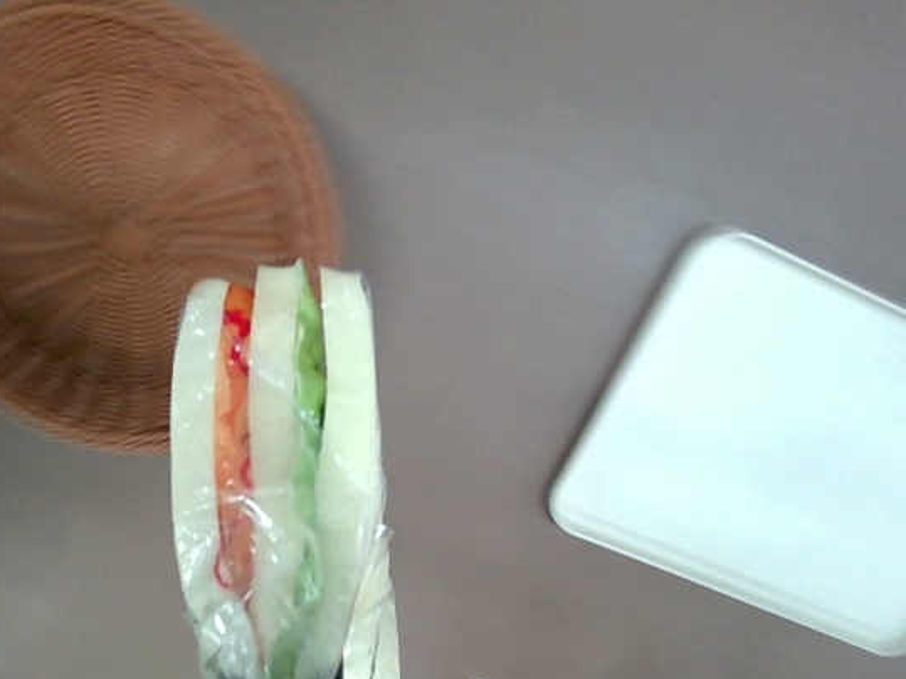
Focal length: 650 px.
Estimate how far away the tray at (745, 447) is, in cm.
53.3
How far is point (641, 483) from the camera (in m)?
0.536
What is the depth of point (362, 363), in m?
0.145
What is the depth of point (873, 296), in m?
0.488
